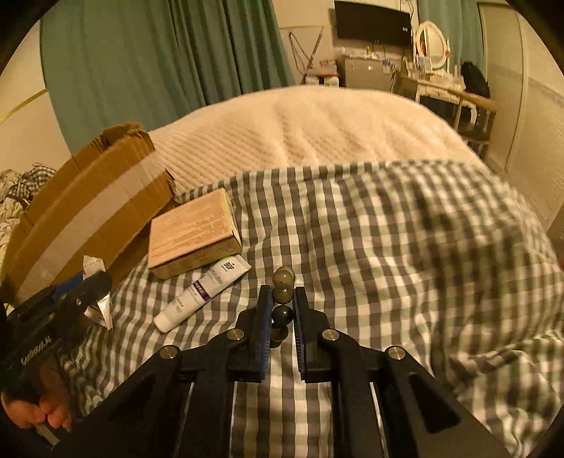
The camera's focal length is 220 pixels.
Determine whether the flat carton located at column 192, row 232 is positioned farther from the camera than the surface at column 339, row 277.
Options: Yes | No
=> Yes
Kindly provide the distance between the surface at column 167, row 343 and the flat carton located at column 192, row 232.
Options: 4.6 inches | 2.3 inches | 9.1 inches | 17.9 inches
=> 4.6 inches
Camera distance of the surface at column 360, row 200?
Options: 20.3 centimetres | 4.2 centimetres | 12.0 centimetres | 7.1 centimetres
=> 20.3 centimetres
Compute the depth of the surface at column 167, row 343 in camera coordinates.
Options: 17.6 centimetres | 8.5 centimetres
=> 17.6 centimetres
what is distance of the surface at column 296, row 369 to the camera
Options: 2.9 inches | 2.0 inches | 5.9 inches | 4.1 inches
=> 5.9 inches
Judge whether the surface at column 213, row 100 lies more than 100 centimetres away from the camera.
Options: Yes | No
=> Yes
